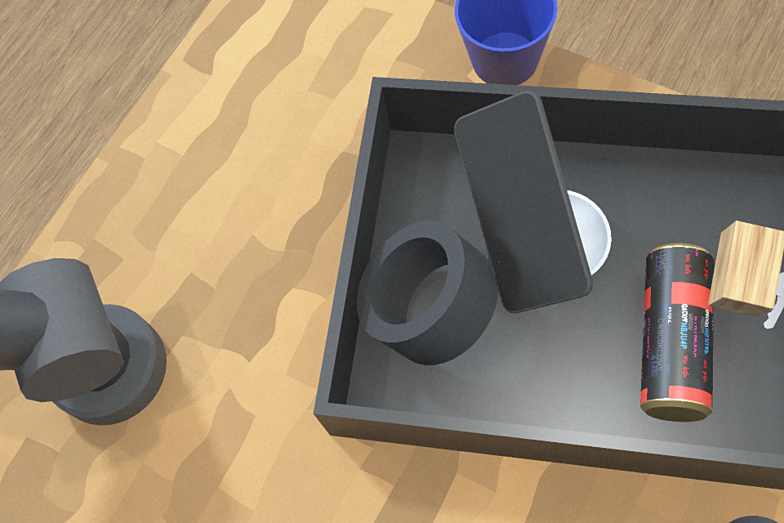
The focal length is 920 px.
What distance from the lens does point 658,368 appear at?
2.295 feet

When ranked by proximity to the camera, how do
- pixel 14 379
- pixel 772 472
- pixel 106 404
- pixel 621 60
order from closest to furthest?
pixel 772 472, pixel 106 404, pixel 14 379, pixel 621 60

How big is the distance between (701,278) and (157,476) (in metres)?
0.469

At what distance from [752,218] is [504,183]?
0.237 meters

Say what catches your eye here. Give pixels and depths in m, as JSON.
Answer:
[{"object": "can", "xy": [678, 334], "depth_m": 0.702}]

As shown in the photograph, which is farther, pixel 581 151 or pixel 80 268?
pixel 581 151

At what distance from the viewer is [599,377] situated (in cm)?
75.0

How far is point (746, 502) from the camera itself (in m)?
0.703

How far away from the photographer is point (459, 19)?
0.818 meters

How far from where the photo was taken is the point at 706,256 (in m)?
0.731

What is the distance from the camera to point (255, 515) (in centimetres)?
73.9

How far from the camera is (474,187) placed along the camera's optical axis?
72.8 cm

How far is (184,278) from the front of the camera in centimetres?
82.9

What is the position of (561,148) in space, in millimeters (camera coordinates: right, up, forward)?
(154, 103, 835)

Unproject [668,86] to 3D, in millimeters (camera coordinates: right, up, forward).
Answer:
(569, 360, 1892)

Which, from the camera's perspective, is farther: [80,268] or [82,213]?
[82,213]

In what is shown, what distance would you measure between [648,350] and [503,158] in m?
0.187

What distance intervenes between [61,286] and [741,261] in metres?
0.506
